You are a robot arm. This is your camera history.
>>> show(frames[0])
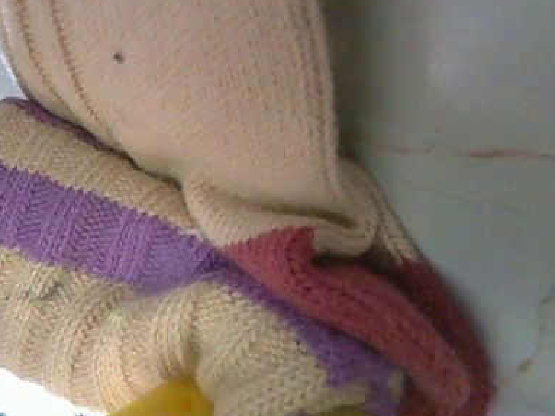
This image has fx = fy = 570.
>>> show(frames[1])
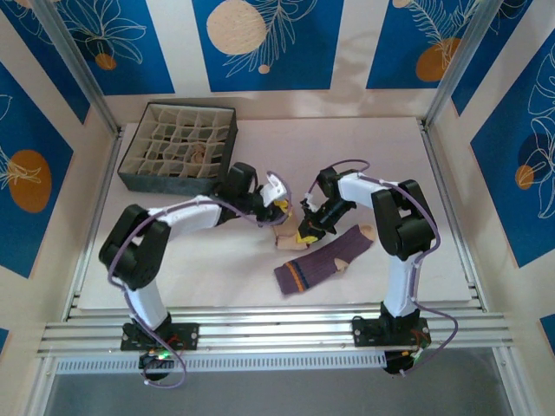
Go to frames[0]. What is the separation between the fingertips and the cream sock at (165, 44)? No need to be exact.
6 centimetres
